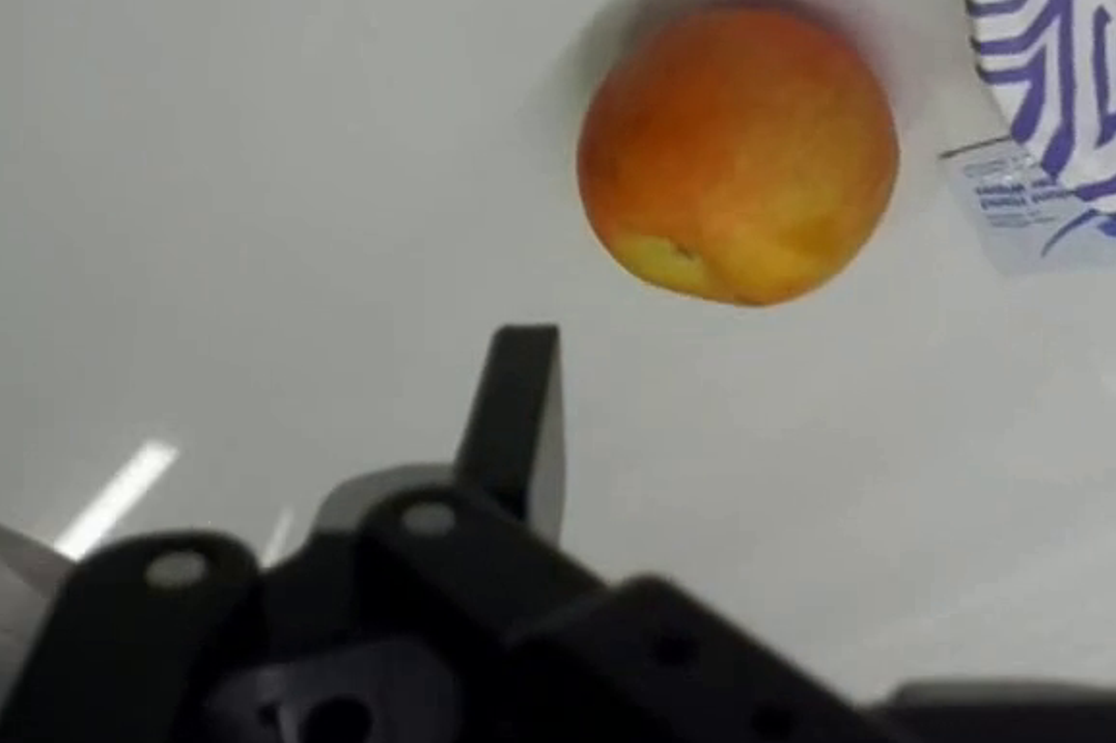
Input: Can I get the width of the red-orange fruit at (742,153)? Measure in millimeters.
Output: 79
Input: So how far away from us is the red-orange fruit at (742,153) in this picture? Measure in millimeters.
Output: 336
